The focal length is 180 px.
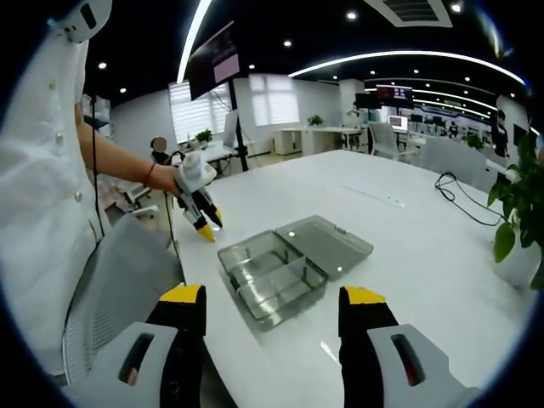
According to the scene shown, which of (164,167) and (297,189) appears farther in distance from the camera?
(297,189)

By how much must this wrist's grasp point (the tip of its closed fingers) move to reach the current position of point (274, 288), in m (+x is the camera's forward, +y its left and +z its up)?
(0.142, 0.000, -0.065)

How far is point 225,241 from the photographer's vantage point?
0.402 meters

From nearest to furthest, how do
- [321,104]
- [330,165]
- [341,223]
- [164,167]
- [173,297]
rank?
[173,297], [164,167], [341,223], [330,165], [321,104]

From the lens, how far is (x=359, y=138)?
360.5 centimetres

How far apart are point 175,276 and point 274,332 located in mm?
234

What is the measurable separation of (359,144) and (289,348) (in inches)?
171.49

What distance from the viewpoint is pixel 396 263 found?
264 millimetres

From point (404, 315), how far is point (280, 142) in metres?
4.863

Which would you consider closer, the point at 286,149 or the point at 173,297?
the point at 173,297

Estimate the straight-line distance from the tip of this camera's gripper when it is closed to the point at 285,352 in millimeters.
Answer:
126

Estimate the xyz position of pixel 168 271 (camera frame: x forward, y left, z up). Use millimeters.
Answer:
(306, 210, -127)

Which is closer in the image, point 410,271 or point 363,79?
point 410,271

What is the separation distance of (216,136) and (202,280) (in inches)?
196.96

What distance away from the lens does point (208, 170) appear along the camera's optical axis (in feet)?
1.151

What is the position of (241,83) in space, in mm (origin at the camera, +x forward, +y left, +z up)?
(4219, 880, 3581)

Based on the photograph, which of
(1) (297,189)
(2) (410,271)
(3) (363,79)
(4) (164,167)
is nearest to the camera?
(2) (410,271)

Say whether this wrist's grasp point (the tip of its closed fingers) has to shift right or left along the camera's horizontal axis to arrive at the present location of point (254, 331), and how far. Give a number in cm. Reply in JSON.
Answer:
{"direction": "left", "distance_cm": 2.9}

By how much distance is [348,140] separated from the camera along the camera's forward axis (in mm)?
3408

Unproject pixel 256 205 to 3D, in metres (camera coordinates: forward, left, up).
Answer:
(0.555, 0.050, 0.011)

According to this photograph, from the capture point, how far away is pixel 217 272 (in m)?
0.315

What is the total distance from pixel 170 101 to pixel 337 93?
226.88 inches

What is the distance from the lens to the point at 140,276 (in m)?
0.225

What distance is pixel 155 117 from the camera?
3.626 m

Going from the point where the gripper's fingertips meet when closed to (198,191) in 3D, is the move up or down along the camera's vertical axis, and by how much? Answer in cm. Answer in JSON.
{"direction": "up", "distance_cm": 10.2}

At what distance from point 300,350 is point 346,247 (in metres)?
0.194

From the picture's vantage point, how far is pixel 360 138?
360.1cm
